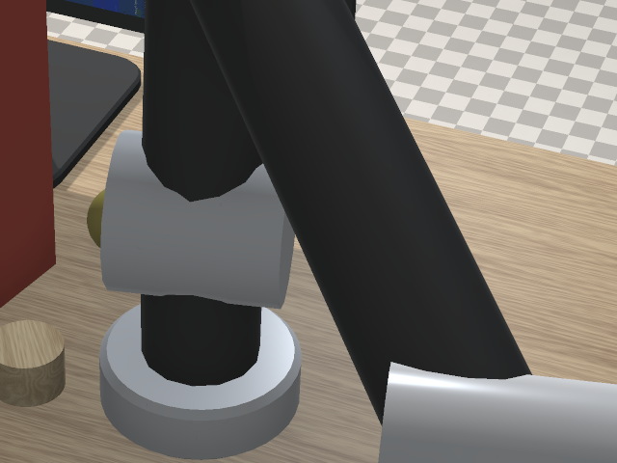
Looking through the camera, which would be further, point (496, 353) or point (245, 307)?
point (245, 307)

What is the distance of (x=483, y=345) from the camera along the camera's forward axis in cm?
80.2

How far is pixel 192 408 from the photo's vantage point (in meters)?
1.051

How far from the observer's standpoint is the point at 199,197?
99.9 cm

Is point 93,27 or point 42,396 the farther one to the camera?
point 93,27

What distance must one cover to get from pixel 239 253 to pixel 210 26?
0.456 ft

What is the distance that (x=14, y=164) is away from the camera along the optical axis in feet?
3.702

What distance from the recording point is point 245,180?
1003mm

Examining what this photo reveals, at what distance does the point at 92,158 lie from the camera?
1296 mm

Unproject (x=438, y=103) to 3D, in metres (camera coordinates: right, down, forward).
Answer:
(0.176, -0.173, 2.737)

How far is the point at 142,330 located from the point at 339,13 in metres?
0.257

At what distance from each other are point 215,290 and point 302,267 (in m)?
0.198

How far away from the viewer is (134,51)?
2.813 metres

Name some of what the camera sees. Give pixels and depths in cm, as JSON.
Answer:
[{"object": "cylinder", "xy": [31, 363], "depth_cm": 108.6}]

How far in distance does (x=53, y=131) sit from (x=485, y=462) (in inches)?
23.73

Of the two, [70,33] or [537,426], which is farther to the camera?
[70,33]

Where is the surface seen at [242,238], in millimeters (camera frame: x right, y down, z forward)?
(-33, 4, 998)

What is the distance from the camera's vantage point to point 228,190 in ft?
3.283
